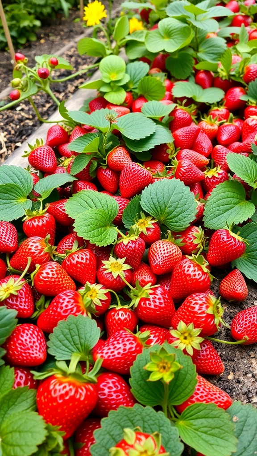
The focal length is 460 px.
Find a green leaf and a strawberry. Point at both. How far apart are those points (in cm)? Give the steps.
Green leaf: at (157, 387), depth ≈ 30.4 cm
Strawberry: at (66, 401), depth ≈ 27.8 cm
Offset across the image ≈ 5.7 cm
Depth offset = 30.4 - 27.8 = 2.6 cm
Total distance = √(offset across the image² + depth offset²) = √(5.7² + 2.6²) = 6.3 cm
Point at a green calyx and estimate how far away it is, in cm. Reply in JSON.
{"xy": [162, 366], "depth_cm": 29.7}
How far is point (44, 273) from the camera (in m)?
0.350
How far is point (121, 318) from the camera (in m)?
0.349
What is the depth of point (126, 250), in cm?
38.2
